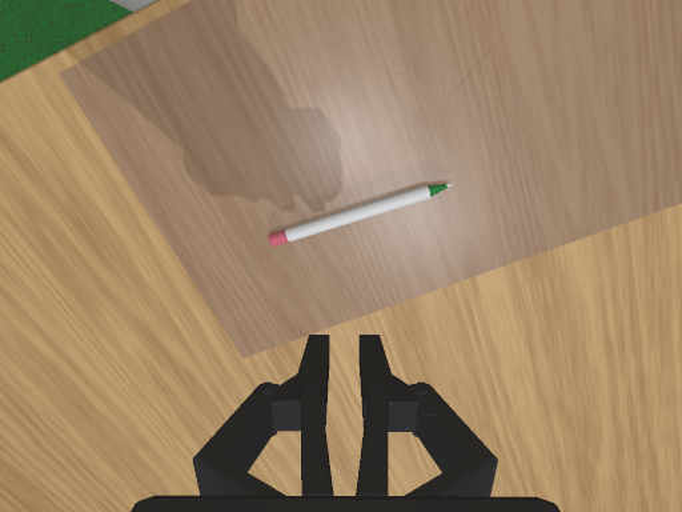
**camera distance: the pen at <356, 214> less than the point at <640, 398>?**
yes

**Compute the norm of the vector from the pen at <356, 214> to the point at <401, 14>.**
13.0 cm

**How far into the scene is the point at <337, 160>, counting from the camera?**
25.0 cm

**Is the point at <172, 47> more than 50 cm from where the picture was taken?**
no

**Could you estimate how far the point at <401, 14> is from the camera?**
21.6 cm

